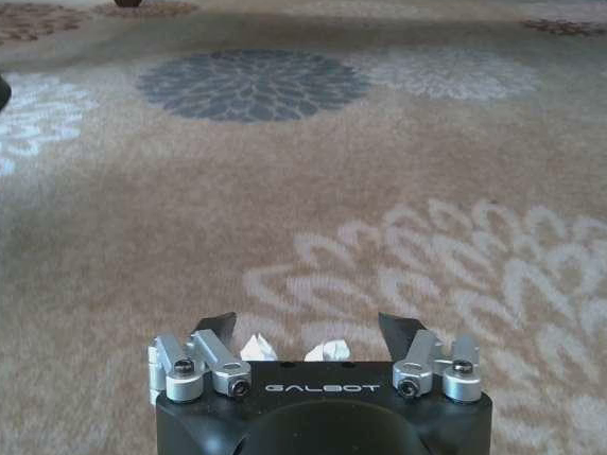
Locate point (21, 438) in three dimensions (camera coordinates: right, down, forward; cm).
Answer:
(-14.5, 10.9, 20.6)

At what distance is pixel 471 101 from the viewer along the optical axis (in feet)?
2.06

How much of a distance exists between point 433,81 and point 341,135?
0.918ft

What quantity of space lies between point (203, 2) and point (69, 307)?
50.66 inches

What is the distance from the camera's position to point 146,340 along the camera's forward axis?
0.26 metres

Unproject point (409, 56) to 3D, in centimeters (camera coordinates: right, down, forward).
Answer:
(20.6, -33.5, 82.1)

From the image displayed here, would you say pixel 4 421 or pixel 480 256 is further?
pixel 480 256

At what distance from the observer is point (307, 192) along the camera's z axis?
0.41 meters

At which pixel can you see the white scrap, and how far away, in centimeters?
(326, 350), 23.4 centimeters

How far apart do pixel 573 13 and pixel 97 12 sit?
1385mm

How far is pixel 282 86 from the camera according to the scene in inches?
25.99

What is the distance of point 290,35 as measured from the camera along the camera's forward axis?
0.95 metres

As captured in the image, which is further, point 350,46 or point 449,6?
point 449,6

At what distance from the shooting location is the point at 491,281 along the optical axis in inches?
12.40

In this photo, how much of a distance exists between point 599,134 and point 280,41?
0.62 m

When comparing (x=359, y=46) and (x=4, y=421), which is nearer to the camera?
(x=4, y=421)

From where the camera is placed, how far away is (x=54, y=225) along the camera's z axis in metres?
0.35

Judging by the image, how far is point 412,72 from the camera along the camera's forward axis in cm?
73.6
